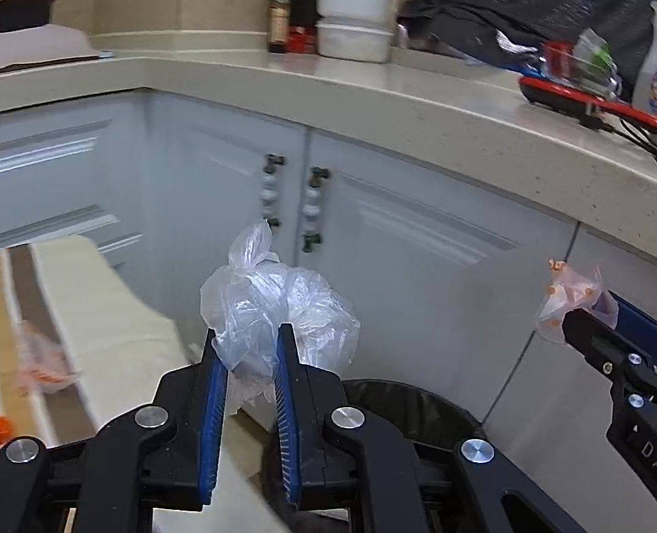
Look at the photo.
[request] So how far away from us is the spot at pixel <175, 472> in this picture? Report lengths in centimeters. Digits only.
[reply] 6.5
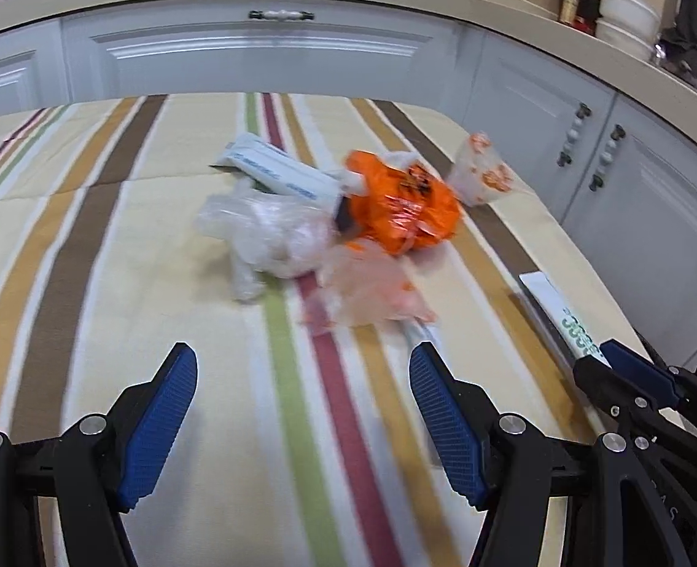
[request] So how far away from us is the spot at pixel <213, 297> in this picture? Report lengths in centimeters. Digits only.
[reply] 18.3
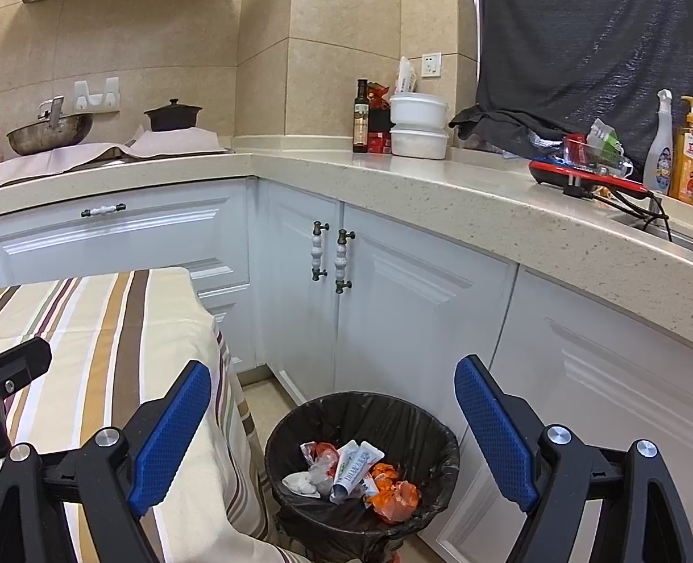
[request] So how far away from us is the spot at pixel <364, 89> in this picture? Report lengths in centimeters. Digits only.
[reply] 93.7
